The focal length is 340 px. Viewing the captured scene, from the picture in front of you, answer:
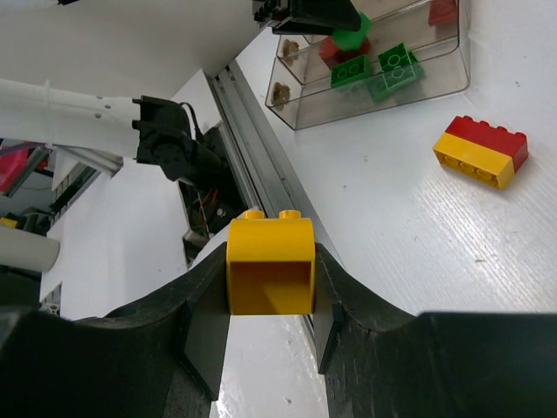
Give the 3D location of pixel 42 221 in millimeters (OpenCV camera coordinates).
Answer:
(-1670, 103, 2313)

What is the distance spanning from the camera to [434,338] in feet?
0.107

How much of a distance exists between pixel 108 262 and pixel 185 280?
639 millimetres

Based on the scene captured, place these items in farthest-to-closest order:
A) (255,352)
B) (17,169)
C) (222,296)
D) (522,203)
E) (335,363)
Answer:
(17,169) → (255,352) → (522,203) → (222,296) → (335,363)

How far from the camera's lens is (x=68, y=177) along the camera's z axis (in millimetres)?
962

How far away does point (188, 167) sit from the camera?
1.520ft

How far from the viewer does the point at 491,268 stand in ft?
0.921

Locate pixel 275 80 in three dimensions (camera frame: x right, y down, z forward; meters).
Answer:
(-0.014, -0.169, 0.459)

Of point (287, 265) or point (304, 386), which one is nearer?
point (287, 265)

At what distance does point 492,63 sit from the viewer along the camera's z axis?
0.347 metres

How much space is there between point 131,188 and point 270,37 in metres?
0.405

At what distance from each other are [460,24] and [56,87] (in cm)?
68.7

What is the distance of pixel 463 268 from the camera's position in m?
0.293

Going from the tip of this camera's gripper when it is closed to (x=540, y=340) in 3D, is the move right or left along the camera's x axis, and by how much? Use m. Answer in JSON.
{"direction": "right", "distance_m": 0.030}

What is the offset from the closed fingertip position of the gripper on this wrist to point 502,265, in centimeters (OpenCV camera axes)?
(18.3, 2.9, 12.8)

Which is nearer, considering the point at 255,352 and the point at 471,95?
the point at 471,95

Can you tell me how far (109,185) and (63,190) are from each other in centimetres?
27.8

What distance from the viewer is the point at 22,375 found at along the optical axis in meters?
0.034

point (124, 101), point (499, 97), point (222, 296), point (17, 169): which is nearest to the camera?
point (222, 296)

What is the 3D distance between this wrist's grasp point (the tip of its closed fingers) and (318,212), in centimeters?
26.2

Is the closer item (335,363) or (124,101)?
(335,363)

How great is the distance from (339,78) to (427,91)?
123 mm

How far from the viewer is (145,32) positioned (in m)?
0.623

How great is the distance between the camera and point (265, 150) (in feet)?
1.687

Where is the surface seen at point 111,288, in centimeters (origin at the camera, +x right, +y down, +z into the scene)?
(-31.2, 14.7, 60.8)

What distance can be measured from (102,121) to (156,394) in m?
0.406

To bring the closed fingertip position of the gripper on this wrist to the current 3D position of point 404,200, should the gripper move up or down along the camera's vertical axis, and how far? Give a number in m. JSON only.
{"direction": "up", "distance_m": 0.025}
